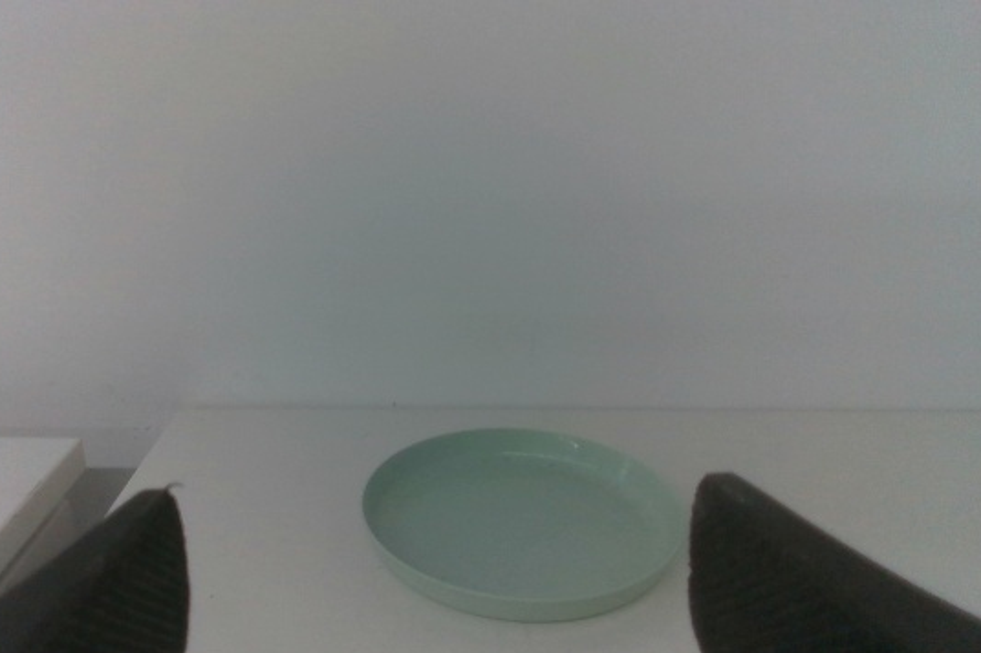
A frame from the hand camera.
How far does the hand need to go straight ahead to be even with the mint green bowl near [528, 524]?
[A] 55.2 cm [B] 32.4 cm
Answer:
B
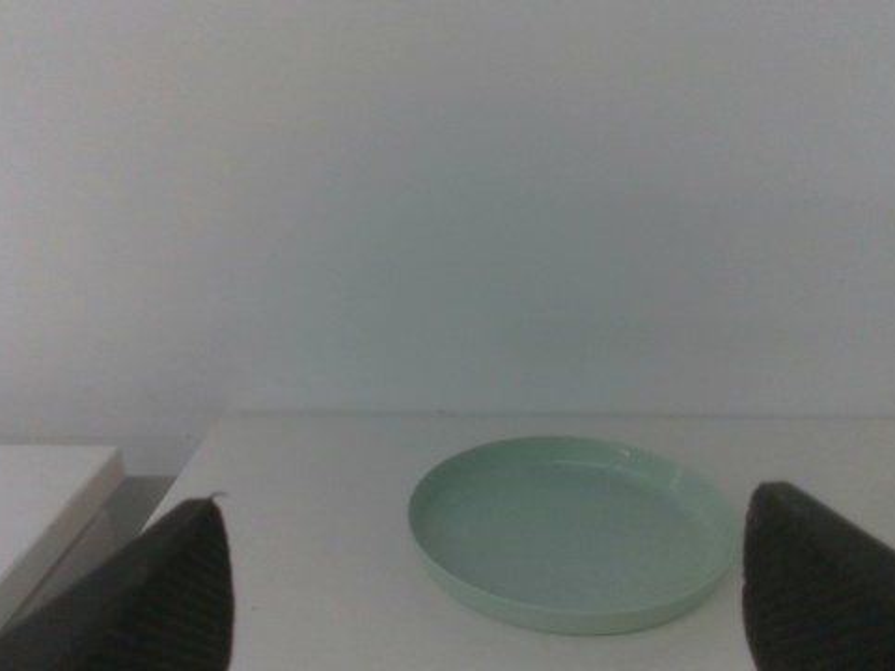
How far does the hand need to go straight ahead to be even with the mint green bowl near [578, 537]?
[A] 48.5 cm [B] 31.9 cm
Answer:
B
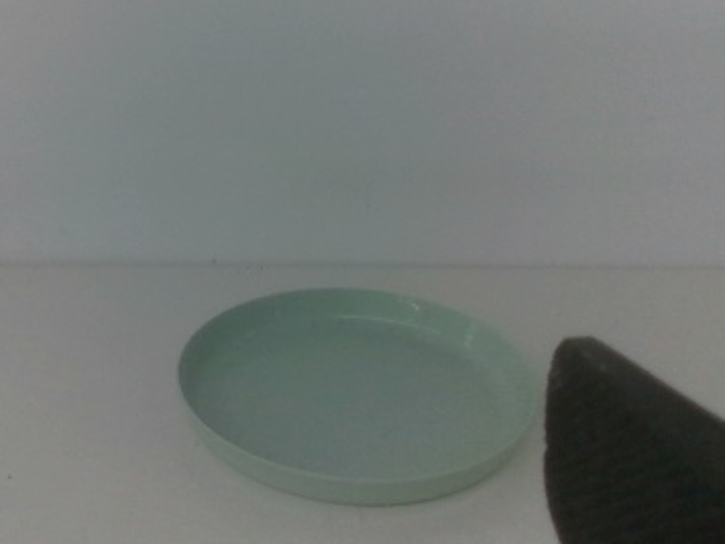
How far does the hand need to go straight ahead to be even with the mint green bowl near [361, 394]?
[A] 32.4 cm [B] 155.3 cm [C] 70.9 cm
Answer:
A
